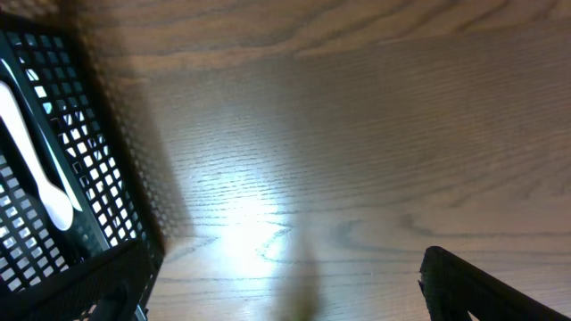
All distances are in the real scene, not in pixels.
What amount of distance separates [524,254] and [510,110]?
0.18 meters

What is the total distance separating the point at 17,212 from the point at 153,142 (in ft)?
0.49

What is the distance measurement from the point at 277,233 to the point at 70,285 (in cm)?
27.3

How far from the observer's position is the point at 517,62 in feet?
0.86

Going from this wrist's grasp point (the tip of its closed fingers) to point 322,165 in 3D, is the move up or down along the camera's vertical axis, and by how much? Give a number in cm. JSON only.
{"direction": "up", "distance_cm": 2.8}

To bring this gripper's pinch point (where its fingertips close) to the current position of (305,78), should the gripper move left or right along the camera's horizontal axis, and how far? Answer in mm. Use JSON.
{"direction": "right", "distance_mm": 21}

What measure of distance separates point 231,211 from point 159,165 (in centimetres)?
9.1

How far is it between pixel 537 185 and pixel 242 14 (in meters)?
0.35

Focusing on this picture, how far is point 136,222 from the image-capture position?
297 millimetres

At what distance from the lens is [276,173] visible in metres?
0.30

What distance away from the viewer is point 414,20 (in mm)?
253

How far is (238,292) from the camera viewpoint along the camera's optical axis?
0.36 metres

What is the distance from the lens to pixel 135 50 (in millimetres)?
266

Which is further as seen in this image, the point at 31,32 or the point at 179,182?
the point at 179,182

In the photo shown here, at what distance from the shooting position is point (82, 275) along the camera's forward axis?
7.0 cm

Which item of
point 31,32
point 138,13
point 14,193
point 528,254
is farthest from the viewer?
point 528,254

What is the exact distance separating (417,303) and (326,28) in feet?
1.12

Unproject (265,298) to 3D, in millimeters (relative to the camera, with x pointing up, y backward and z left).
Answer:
(-175, -362, 22)

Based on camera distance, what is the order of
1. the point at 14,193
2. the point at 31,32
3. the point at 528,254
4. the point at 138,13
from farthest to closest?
the point at 528,254 > the point at 14,193 > the point at 138,13 > the point at 31,32

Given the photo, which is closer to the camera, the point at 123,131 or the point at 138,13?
the point at 138,13

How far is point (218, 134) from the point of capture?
29.1 centimetres

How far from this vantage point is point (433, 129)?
28.6 cm

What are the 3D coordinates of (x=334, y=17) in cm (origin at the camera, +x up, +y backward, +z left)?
(12.5, -25.3, -4.5)

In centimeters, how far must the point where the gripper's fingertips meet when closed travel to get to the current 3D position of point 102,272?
5.1

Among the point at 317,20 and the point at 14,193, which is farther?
the point at 14,193

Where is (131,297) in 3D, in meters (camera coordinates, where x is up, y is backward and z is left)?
(-0.042, -0.087, 0.046)

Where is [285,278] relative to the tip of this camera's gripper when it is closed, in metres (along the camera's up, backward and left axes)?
(-0.111, -0.257, -0.004)
